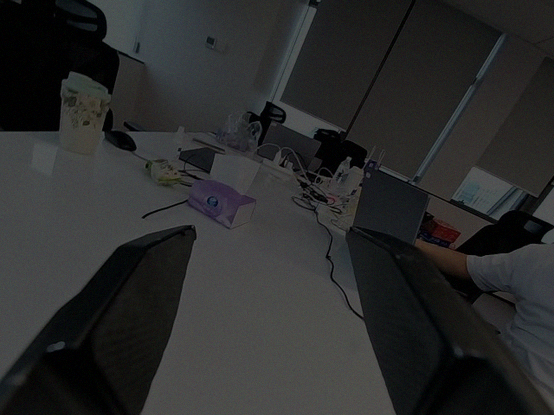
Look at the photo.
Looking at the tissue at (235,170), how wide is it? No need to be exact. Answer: 7 centimetres
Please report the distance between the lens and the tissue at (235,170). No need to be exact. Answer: 58 centimetres
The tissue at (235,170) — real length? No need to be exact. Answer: 10 centimetres
